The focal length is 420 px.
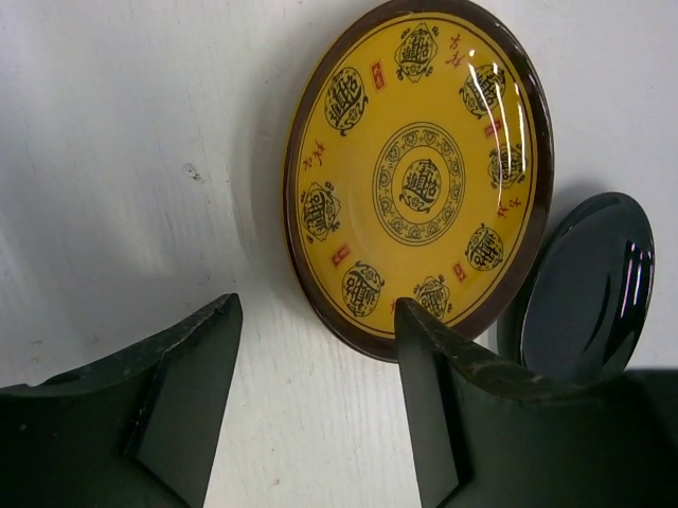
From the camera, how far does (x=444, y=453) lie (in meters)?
0.07

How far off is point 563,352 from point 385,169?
0.623 feet

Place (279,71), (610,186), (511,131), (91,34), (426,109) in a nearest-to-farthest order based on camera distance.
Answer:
(91,34), (279,71), (426,109), (511,131), (610,186)

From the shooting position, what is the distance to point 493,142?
0.656 ft

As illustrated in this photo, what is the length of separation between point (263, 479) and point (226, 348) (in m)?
0.09

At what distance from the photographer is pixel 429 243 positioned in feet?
0.64

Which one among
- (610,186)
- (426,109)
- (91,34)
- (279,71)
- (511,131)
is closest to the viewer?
(91,34)

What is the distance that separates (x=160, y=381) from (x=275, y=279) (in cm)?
8.6

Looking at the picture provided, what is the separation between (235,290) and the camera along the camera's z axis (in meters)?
0.15

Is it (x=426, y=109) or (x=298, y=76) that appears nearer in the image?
(x=298, y=76)

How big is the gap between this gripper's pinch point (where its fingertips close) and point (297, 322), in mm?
23

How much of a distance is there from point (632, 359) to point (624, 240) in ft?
0.46

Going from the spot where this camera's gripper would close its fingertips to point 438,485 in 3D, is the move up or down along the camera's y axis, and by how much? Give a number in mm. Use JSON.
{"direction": "down", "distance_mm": 29}

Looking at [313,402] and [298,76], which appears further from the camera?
[313,402]

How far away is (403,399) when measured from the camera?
0.377ft

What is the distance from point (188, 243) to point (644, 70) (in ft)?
1.01

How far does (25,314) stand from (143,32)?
0.09 metres

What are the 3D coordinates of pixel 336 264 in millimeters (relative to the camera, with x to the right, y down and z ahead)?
(2, 2, 168)

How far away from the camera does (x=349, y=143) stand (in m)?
0.16

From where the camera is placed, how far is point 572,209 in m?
0.26

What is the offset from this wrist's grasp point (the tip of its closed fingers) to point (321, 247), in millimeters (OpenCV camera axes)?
(2, -21, 12)

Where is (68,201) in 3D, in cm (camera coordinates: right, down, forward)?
(-7.7, -1.7, 12.1)

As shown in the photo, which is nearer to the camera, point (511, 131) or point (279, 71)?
point (279, 71)

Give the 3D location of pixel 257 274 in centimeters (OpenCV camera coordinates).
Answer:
(-2.7, 0.6, 15.6)

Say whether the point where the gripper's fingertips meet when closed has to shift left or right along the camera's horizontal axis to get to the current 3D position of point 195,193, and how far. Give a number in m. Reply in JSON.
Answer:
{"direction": "left", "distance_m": 0.040}

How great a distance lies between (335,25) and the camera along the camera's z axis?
0.15 metres

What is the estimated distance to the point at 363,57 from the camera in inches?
6.03
